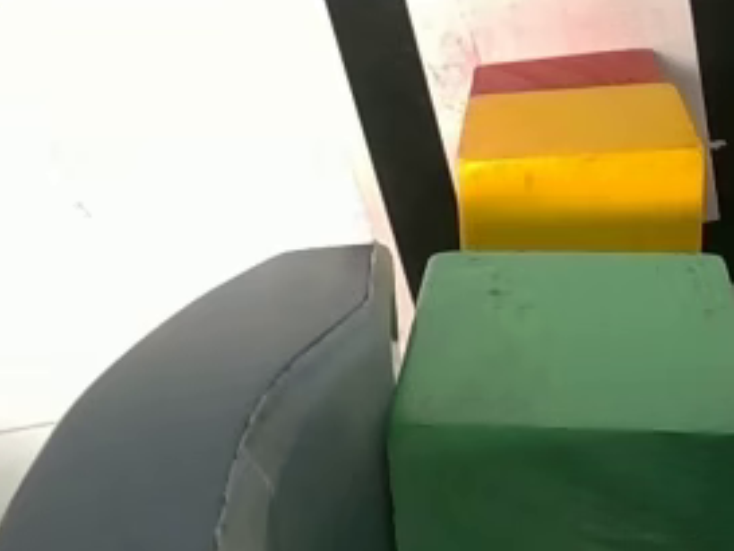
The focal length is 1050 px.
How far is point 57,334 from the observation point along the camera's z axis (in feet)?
0.968

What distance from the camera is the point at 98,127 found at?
267mm

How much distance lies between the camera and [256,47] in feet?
0.830

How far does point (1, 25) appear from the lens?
25.9cm

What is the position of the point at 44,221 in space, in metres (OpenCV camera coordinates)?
(-0.085, -0.014, 0.280)

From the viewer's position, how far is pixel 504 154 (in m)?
0.178

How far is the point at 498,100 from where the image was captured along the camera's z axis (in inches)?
8.11

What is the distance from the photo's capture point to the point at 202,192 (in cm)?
27.1

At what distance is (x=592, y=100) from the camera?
19.9 centimetres

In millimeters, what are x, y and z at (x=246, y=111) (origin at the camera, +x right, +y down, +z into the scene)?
(-29, -40, 260)

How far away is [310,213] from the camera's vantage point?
10.62 inches

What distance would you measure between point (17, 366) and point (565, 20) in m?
0.178

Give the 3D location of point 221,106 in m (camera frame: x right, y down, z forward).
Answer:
(-0.035, -0.041, 0.260)

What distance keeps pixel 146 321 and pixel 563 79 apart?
0.129 m

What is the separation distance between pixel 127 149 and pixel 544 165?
130 millimetres
